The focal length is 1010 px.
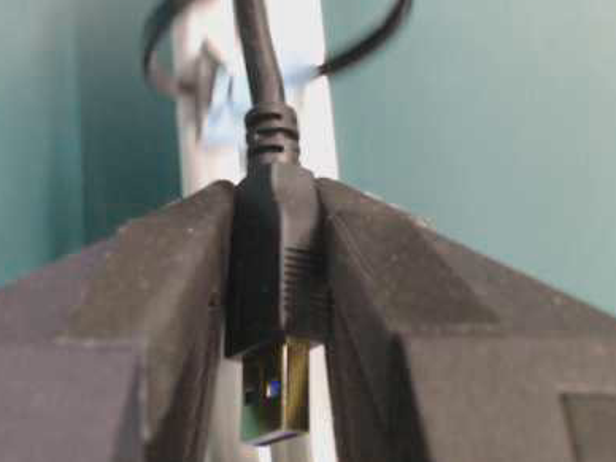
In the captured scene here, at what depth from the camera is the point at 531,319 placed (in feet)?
0.287

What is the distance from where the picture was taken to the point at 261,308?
13.9 centimetres

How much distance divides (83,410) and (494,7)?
181 mm

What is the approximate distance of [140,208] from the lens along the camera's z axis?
0.213 meters

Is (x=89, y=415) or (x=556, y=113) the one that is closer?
(x=89, y=415)

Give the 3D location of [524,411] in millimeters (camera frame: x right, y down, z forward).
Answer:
(15, 13, 74)

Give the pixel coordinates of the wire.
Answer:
(256, 35)

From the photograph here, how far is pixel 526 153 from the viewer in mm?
226

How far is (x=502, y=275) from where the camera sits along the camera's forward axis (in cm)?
10.2

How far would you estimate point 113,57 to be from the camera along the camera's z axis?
219mm

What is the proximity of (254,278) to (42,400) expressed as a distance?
7.0 centimetres

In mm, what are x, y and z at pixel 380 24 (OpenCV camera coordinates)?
(12, -35, 171)

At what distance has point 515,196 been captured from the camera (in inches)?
8.82

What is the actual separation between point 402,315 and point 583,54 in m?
0.160

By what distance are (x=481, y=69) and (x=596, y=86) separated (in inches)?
1.03

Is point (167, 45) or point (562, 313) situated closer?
point (562, 313)

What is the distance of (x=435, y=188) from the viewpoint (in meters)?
0.222

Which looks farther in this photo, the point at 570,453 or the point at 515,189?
the point at 515,189
